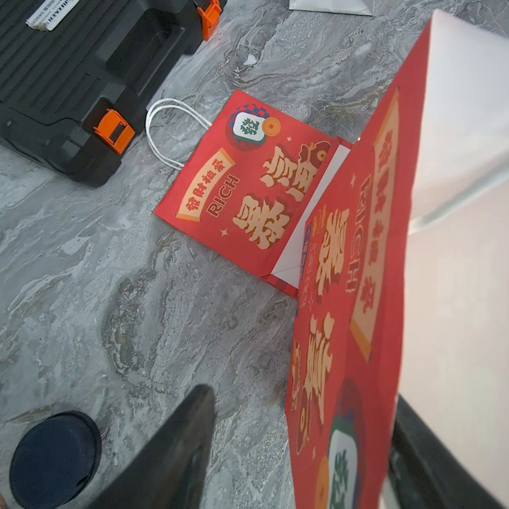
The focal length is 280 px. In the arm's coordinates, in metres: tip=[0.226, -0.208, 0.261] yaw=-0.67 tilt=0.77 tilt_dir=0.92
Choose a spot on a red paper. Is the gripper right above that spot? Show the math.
Red paper: pixel (240, 193)
Where the gripper would land: (298, 370)
Error right in the picture ≈ -0.077 m
Error up in the picture ≈ 0.189 m
Picture right, in the arm's axes = (cos(yaw), sin(yaw)) = (cos(-0.67), sin(-0.67)) = (0.784, -0.621)
Picture up, in the arm's axes = (-sin(yaw), cos(yaw)) = (0.621, 0.784)
Move = error right × picture right + error up × picture up = -0.077 × (0.784, -0.621) + 0.189 × (0.621, 0.784) = (0.057, 0.196) m
Goal = tip + move = (0.226, -0.208) + (0.057, 0.196) = (0.283, -0.012) m
Distance to move = √(0.057² + 0.196²) = 0.204 m
Lined up (within 0.02 m)? 0.204 ≥ 0.02, so no
